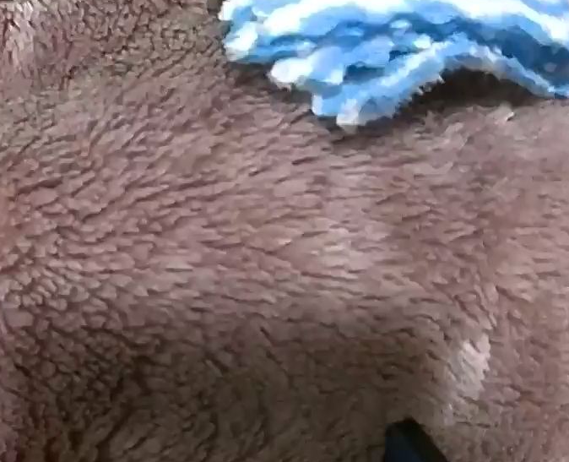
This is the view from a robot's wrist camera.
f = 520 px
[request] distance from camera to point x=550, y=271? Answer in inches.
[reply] 3.7 inches.
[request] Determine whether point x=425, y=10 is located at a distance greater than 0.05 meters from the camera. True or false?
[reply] True.
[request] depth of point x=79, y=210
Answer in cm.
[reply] 8.4 centimeters.
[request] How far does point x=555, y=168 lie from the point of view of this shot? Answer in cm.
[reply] 10.7 centimeters.
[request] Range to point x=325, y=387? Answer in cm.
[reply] 7.8 centimeters.
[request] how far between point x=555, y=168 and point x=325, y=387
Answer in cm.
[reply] 7.4 centimeters.
